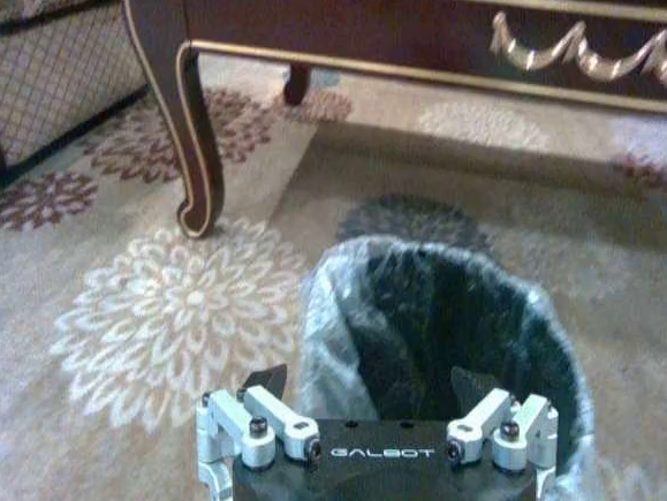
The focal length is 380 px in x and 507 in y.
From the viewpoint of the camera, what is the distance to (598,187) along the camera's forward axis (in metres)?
1.01

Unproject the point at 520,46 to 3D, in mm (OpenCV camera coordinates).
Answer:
(271, -222, 527)

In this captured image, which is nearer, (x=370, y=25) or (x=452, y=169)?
(x=370, y=25)

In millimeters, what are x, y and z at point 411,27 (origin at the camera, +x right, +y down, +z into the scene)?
(118, -250, 552)

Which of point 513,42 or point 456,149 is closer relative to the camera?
point 513,42

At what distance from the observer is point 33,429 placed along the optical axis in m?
0.52

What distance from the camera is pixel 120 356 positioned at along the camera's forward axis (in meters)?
0.61

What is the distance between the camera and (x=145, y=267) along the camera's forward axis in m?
0.75

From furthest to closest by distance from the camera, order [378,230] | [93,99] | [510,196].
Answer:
[93,99]
[510,196]
[378,230]

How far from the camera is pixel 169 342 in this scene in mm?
628

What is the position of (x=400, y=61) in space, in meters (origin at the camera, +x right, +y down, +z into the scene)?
(0.104, -0.220, 0.575)

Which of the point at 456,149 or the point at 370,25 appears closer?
the point at 370,25

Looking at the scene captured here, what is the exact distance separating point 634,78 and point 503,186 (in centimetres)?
49.3

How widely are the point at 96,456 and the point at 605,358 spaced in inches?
31.00

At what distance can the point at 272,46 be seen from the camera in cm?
61.2

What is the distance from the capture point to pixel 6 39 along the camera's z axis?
84.0cm

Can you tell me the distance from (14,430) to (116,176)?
0.58 m

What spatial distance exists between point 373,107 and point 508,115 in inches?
19.54

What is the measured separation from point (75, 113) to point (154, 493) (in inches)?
35.70

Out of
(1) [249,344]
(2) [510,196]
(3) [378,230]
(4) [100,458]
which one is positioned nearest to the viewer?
(4) [100,458]

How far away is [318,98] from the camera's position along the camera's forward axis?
139.5cm

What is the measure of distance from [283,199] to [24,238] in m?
0.54

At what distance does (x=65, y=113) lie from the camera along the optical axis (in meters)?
1.01
